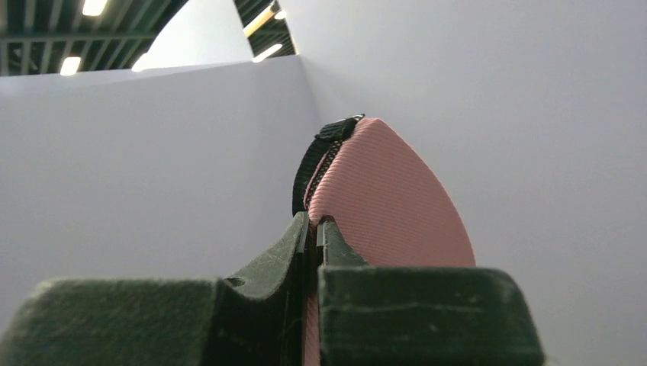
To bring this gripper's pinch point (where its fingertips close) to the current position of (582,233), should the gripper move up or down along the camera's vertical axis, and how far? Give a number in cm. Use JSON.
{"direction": "down", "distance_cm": 7.2}

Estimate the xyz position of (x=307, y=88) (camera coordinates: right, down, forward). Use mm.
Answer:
(-62, -268, 952)

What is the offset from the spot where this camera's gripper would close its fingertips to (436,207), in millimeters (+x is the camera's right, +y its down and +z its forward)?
(65, -4, 34)

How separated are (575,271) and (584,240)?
65 millimetres

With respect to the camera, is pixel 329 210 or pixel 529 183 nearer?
pixel 329 210

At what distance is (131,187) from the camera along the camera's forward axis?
0.677m

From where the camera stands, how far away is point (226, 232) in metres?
0.784

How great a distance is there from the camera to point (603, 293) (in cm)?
57.1

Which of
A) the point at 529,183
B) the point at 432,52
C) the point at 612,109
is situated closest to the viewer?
the point at 612,109

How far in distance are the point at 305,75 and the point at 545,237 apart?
2.343 feet

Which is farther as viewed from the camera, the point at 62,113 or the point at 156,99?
the point at 156,99

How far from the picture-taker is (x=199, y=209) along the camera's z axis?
752mm

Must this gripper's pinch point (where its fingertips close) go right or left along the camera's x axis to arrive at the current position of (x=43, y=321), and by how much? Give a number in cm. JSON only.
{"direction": "left", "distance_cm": 2.1}

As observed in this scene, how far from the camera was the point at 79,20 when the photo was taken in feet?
10.450

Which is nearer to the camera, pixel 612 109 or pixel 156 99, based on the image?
pixel 612 109

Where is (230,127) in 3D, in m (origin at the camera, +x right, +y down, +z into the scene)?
(-0.243, -0.132, 0.810)

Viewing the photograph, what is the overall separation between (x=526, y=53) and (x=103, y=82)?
0.802 m

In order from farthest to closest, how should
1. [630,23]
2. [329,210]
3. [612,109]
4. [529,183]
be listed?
[529,183]
[612,109]
[630,23]
[329,210]

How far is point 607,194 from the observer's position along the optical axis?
52.5 centimetres

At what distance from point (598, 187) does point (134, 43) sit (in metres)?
4.336

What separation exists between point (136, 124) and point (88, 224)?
21.9cm

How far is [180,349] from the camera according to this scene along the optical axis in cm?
2.9

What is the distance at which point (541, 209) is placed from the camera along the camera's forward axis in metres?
0.607

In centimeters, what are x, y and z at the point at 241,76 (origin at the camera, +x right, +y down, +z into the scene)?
(-22.3, -26.6, 83.6)

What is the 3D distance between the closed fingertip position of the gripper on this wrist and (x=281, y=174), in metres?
0.745

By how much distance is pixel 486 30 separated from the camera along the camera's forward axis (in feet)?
1.934

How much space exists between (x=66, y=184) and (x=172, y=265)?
25.2 cm
